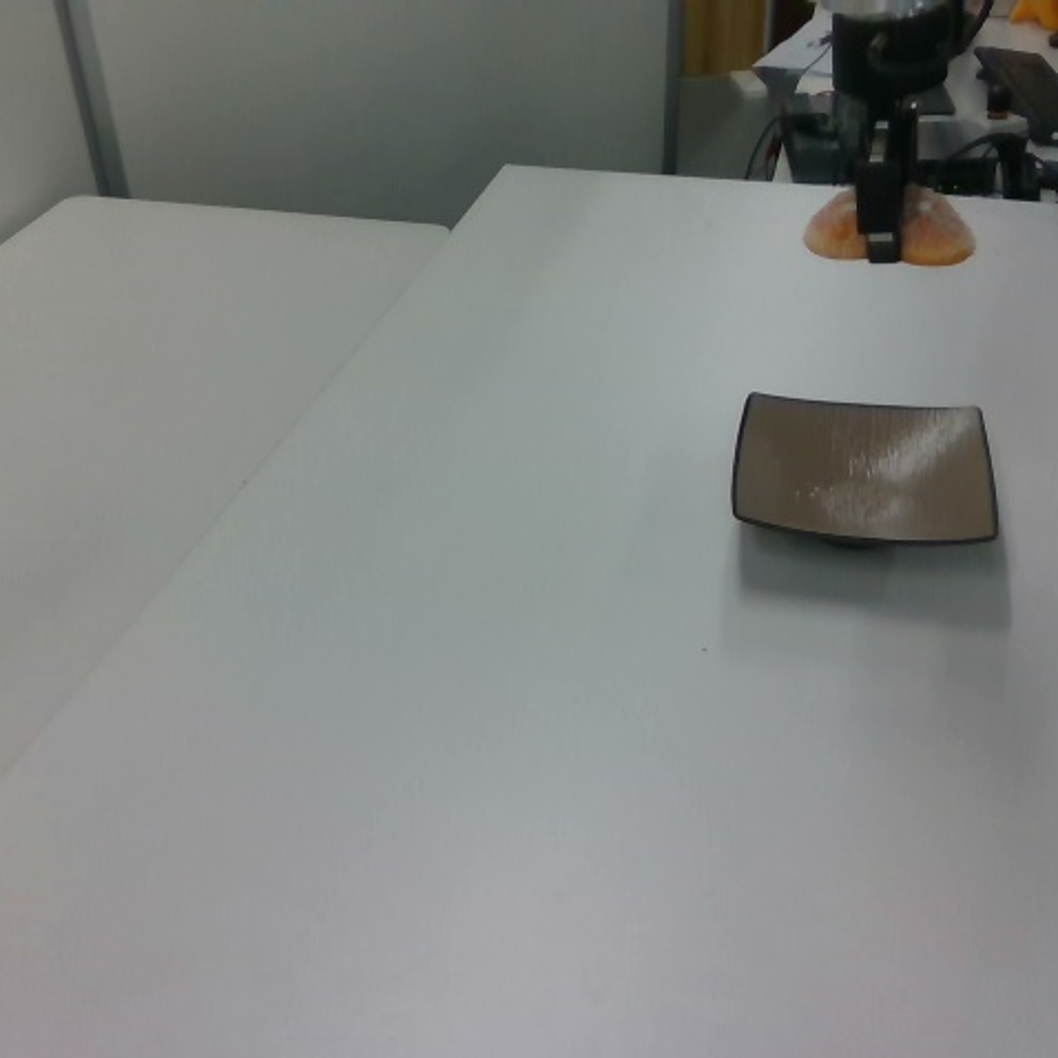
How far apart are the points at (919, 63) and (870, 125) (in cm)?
4.8
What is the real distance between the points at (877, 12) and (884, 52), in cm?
2.5
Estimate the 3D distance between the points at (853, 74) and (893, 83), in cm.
2.7
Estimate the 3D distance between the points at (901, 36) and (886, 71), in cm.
2.4
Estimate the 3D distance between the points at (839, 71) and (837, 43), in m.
0.019
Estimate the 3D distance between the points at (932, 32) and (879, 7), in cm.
4.4
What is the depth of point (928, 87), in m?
0.899
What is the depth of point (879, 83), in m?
0.897
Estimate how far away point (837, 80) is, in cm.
92.1
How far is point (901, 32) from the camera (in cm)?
87.7
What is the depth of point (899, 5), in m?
0.863
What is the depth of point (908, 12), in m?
0.876
